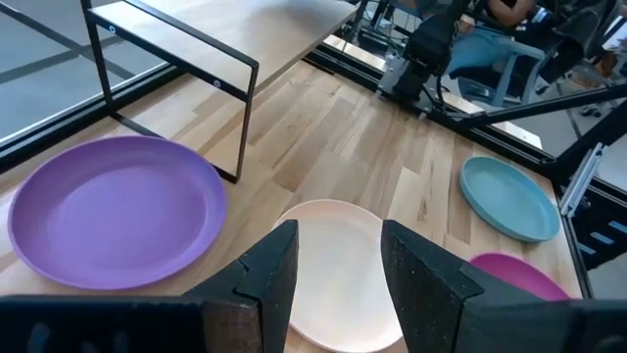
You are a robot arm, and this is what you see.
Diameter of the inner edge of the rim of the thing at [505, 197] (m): 0.178
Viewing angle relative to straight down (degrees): 46
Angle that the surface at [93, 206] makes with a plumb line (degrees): 88
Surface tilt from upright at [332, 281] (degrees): 89
